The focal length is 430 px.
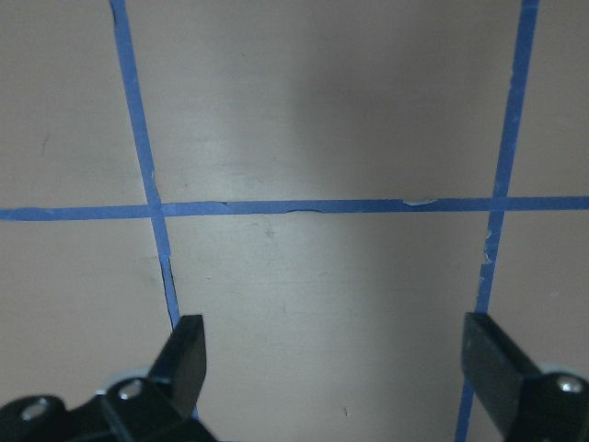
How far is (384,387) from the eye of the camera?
0.361 metres

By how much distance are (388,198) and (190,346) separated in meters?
0.201

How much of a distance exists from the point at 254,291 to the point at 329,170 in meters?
0.111

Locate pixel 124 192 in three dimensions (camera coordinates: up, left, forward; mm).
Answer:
(19, 126, 305)

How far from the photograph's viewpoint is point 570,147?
10.85 inches

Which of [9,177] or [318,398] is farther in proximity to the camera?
[318,398]

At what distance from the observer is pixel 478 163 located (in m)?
0.283

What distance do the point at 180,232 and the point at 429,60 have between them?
20.4cm

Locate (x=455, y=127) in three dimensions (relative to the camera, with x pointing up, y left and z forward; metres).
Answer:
(0.059, -0.098, 0.275)

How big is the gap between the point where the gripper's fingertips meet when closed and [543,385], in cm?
7.4

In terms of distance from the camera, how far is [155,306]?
34.2 cm

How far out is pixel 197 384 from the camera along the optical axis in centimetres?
13.4

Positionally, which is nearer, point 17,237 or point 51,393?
point 17,237

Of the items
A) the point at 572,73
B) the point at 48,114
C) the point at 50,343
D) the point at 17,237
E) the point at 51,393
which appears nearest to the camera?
the point at 572,73

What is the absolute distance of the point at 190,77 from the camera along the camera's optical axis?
10.70 inches

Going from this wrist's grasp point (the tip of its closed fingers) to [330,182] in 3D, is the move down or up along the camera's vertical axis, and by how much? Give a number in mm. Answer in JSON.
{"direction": "up", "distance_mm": 64}

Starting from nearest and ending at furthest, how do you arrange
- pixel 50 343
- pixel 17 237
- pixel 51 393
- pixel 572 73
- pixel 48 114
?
pixel 572 73
pixel 48 114
pixel 17 237
pixel 50 343
pixel 51 393

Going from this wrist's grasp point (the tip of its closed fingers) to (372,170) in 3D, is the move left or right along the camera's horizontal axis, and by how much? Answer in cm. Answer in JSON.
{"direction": "right", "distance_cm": 3.6}

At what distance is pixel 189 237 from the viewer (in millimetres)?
316

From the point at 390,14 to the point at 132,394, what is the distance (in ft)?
0.786

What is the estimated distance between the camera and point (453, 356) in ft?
1.133

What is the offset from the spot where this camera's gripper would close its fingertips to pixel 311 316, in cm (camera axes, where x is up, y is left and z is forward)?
(-3.7, 0.4, 17.8)

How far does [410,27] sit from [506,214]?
14.0 centimetres

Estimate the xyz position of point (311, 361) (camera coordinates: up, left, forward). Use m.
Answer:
(-0.117, -0.008, 0.355)

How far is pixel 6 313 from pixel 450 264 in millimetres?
356

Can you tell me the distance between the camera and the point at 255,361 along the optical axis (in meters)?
0.358
